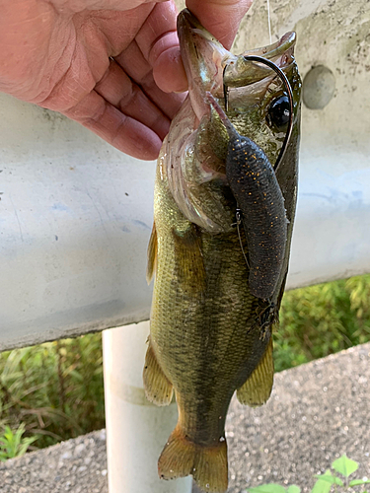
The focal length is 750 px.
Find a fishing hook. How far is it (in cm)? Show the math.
Position in the image: (289, 98)
Endpoints: (254, 55), (283, 156)
Size in the image = √((283 − 254)² + (156 − 55)²) = 105 px
True size ≈ 4.5 cm
Distance from the camera = focal length × true size ÷ size in the image = 750 × 4.5 ÷ 105 = 32.1 cm
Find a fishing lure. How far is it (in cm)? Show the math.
Position in the image: (259, 198)
Endpoints: (247, 58), (268, 299)
Size in the image = √((268 − 247)² + (299 − 58)²) = 242 px
True size ≈ 10.4 cm
Distance from the camera = focal length × true size ÷ size in the image = 750 × 10.4 ÷ 242 = 32.2 cm
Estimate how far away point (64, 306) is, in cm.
43.3
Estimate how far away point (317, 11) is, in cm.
48.4
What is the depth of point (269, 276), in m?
0.344
